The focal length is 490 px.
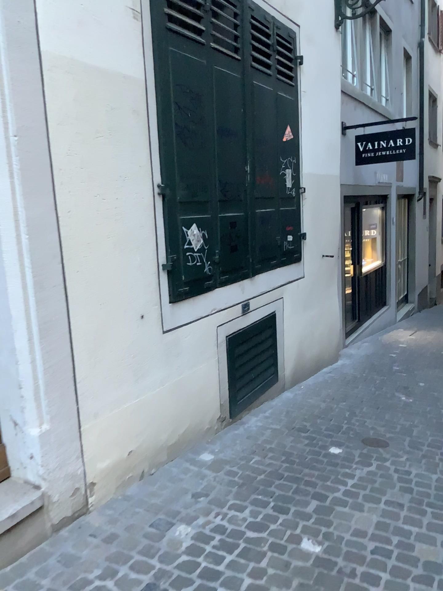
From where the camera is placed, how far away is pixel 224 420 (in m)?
3.58

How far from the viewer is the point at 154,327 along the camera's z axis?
280 centimetres

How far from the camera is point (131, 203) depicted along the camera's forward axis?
2.58m

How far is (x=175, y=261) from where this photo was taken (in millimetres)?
2932

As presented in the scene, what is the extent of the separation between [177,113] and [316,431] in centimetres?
234

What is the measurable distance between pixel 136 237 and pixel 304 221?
7.93ft

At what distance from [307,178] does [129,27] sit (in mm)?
2573

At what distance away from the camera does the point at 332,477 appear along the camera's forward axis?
9.28 ft

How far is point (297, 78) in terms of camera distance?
445 cm

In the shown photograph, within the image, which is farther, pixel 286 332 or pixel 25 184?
pixel 286 332

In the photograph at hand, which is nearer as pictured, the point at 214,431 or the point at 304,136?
the point at 214,431

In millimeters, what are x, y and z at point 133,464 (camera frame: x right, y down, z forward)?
(-467, 942, 2664)

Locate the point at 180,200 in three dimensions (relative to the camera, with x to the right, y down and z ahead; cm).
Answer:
(-24, -52, 293)

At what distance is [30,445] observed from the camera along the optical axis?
2119 mm

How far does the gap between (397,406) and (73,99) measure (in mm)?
3399

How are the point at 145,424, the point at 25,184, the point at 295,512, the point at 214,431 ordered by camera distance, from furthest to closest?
the point at 214,431
the point at 145,424
the point at 295,512
the point at 25,184

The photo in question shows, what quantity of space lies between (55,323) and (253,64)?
256cm

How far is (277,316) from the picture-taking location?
4.23 meters

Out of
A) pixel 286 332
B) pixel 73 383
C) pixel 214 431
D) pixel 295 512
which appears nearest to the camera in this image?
pixel 73 383

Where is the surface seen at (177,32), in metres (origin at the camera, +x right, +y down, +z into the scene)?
(-0.25, -1.48, 2.85)

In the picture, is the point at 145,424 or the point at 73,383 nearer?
the point at 73,383

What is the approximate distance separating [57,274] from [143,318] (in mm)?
645

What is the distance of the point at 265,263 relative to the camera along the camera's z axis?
13.0ft
